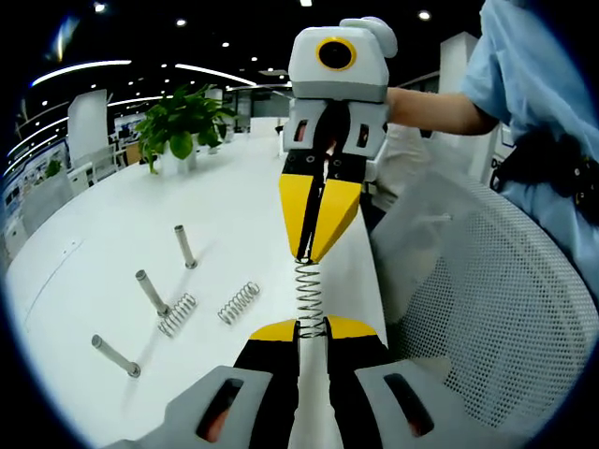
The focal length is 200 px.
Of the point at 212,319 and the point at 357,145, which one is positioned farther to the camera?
the point at 212,319

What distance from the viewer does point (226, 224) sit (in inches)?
12.50

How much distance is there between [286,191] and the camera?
0.118m

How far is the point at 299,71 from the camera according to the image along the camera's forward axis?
0.395 feet

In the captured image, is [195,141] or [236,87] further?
[236,87]

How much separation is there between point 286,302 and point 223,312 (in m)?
0.067

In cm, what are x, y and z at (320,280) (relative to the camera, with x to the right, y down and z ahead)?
(1.5, 6.2, 23.1)

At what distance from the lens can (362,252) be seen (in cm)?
28.1

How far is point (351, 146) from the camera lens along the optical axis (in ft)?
0.399

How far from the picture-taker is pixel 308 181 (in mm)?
119

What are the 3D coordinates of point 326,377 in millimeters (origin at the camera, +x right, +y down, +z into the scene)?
(15, 124, 131)

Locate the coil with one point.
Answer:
(309, 296)

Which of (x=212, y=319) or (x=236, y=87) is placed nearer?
(x=212, y=319)

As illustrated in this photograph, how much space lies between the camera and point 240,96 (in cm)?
463.8

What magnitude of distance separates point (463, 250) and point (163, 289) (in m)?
0.352

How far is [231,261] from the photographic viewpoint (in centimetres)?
24.4

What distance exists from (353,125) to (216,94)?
642.1 cm

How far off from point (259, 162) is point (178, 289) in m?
0.587
